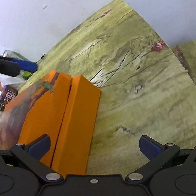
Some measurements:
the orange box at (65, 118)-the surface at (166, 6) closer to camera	orange box at (65, 118)
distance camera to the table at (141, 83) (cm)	19.6
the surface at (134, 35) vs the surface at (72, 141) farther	surface at (134, 35)
